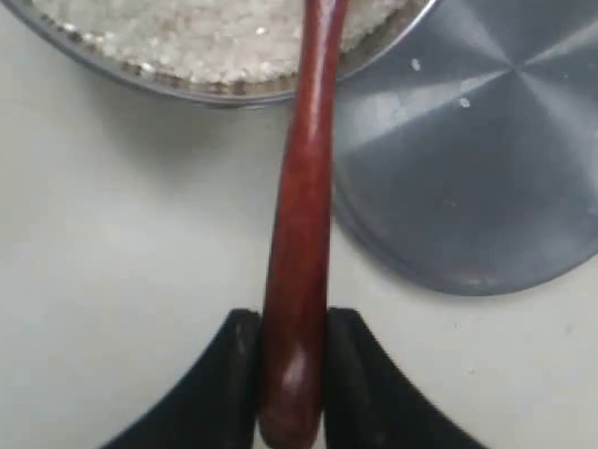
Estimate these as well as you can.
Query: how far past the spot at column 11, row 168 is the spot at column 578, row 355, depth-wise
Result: I'd say 13.6 centimetres.
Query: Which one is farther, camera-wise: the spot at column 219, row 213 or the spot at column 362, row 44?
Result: the spot at column 219, row 213
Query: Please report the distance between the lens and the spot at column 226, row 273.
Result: It's roughly 22.2 centimetres from the lens.
